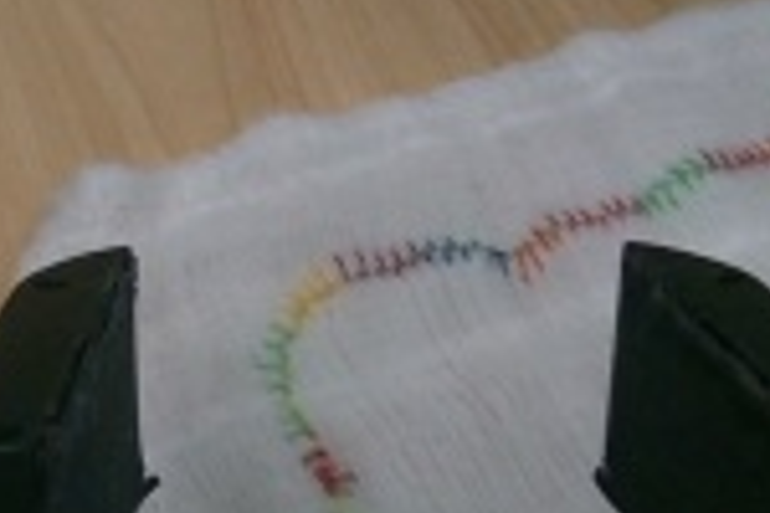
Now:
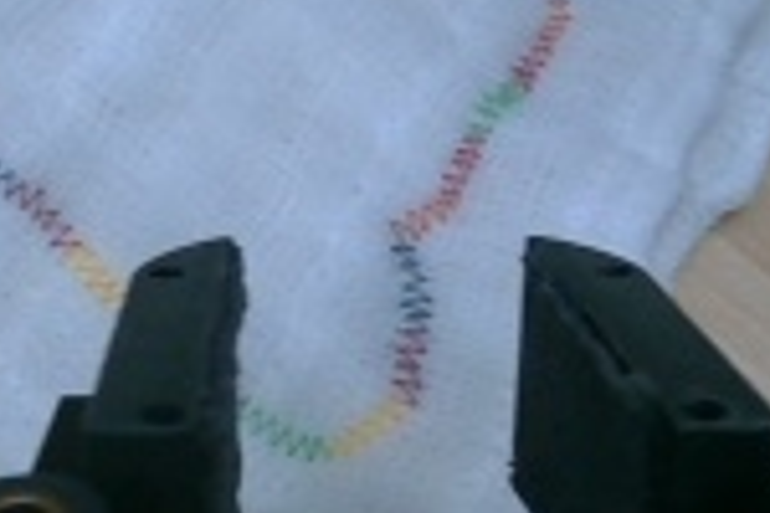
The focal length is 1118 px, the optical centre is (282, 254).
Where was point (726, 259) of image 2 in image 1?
out of view
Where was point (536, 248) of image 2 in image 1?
on the gripper
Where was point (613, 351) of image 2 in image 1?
on the gripper
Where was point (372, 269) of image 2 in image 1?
moved
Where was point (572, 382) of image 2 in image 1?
on the gripper
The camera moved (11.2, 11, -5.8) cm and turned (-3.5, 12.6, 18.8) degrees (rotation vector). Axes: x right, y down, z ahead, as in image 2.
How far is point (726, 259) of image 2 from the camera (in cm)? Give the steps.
In image 1: out of view, so can't triangulate
Depth by eye ~ 17.4 cm
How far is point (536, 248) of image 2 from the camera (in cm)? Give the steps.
In image 1: it moves with the camera, so can't triangulate
Depth by eye ~ 10.1 cm
